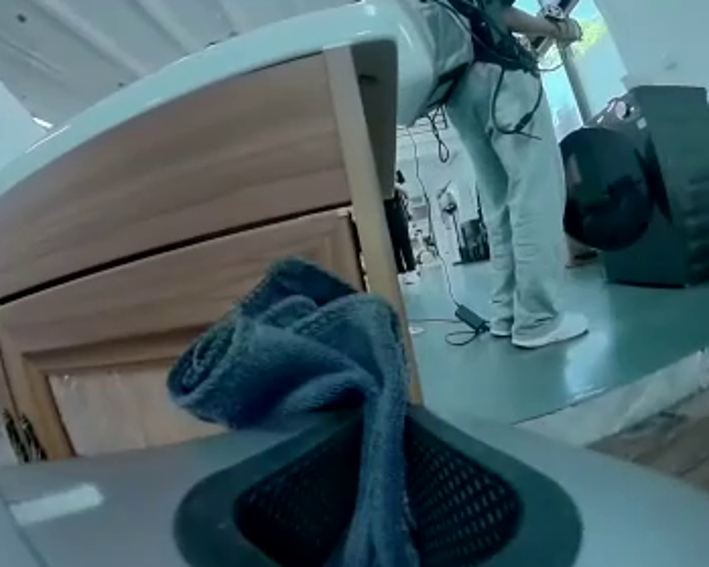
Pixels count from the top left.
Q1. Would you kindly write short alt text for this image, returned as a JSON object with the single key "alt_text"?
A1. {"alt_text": "A crumpled blue cloth in front of a wooden cabinet, with a person in light trousers standing in the background."}

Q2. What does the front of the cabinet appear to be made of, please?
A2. It appears to be made of wood or a wood-look material.

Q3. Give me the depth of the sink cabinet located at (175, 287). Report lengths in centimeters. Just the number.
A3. 14.7

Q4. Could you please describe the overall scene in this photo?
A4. A crumpled blue cloth is in the foreground, by a dark mesh-like part of the gripper, with a wooden cabinet under a pale countertop behind it. To the right, a person in light trousers and white shoes stands on a smooth, shiny floor with cables hanging around them. A dark, boxy machine with a round door stands open at the far right.

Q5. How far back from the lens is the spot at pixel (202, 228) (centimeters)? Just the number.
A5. 13.9

